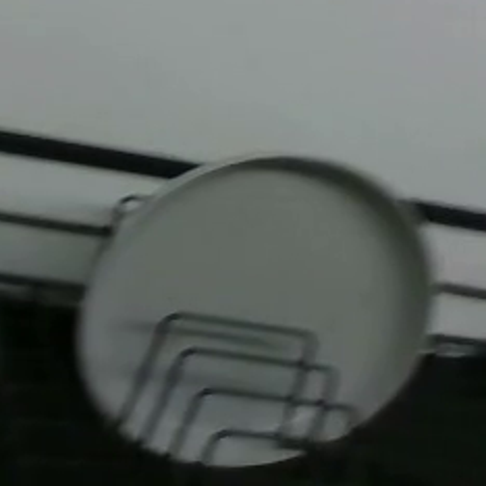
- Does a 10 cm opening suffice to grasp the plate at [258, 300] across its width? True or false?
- false
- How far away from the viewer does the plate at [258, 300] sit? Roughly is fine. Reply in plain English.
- The plate at [258, 300] has a depth from the camera of 68 cm.
